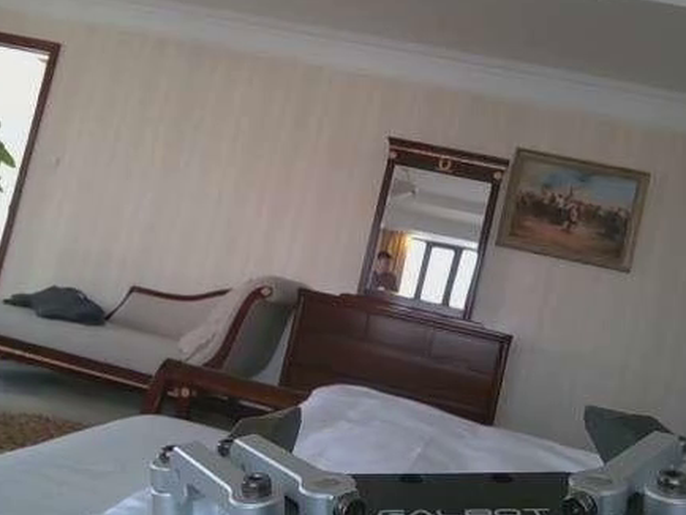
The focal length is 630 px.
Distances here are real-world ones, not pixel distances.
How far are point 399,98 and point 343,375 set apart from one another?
1717 millimetres

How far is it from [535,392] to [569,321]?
458mm

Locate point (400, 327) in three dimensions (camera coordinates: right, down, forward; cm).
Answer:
(30.4, 36.7, 323.1)

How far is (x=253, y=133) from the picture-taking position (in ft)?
13.072

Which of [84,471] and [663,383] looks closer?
[84,471]

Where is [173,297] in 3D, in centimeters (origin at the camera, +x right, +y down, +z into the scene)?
(-101.7, 24.6, 388.6)

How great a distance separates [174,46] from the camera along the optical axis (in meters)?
4.150

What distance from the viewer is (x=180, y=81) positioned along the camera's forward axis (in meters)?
4.118

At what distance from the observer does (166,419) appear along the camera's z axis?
1.747 metres

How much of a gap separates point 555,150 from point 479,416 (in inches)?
64.10

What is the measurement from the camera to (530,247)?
3.560 m

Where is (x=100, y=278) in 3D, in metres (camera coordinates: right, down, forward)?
(-1.510, 0.137, 4.075)

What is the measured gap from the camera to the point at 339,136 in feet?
12.707

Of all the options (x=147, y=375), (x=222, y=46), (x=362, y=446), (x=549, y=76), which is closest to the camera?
(x=362, y=446)

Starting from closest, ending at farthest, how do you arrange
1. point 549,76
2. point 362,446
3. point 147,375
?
point 362,446, point 147,375, point 549,76

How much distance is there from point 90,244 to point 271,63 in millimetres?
1608

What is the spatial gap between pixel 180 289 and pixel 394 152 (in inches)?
61.47

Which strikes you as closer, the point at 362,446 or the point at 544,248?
the point at 362,446

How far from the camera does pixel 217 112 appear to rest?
4047 millimetres

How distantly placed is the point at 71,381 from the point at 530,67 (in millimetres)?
3278

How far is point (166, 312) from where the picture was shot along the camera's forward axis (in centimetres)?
385.3

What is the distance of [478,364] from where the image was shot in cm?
312.6

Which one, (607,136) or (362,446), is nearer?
(362,446)
